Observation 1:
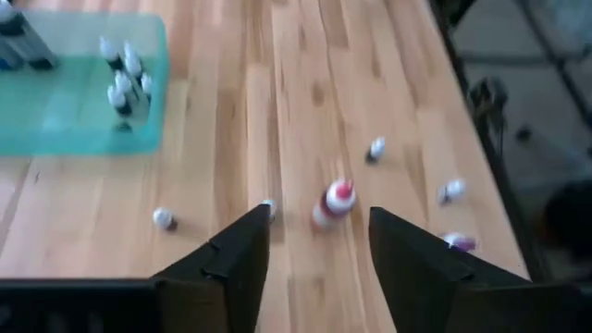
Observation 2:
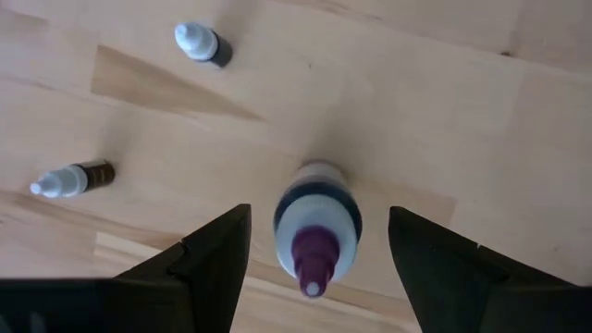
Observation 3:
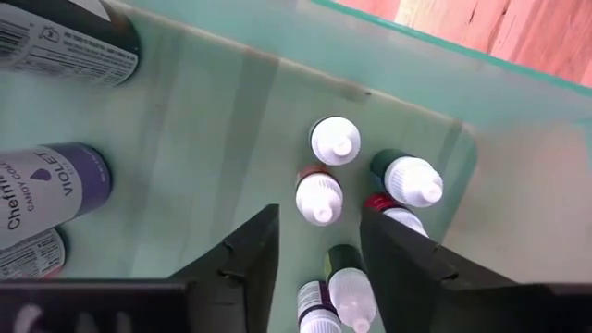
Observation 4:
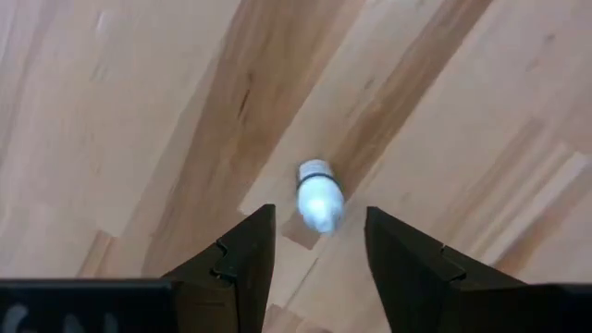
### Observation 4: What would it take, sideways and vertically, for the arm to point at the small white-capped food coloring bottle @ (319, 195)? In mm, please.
Left: 3 millimetres, then up: 10 millimetres.

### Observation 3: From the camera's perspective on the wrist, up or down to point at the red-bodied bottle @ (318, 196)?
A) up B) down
A) up

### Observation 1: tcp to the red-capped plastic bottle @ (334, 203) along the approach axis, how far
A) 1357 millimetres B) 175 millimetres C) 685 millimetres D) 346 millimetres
B) 175 millimetres

